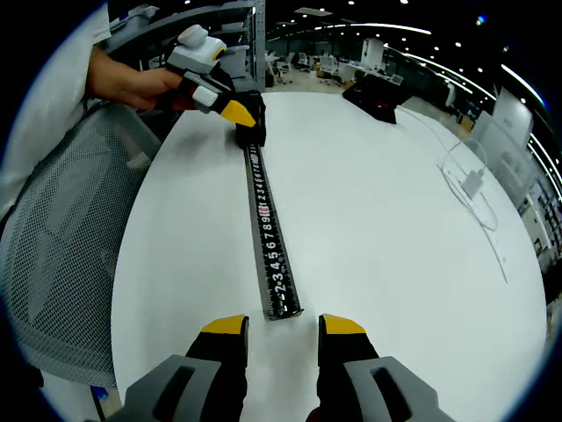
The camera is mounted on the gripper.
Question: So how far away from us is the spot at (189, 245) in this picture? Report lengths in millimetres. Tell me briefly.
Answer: The camera is 169 mm from the spot at (189, 245).

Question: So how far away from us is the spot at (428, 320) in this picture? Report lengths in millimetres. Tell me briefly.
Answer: The camera is 126 mm from the spot at (428, 320).

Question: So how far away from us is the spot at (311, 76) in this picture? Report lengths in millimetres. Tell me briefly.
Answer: The camera is 3529 mm from the spot at (311, 76).

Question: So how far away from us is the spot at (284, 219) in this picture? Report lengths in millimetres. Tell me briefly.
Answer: The camera is 194 mm from the spot at (284, 219).

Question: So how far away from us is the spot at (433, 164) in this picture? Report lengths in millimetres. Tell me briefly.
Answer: The camera is 281 mm from the spot at (433, 164).

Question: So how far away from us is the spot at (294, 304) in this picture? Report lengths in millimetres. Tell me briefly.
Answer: The camera is 133 mm from the spot at (294, 304).

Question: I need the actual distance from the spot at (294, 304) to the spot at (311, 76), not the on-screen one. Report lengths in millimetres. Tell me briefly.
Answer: Looks like 5061 mm.

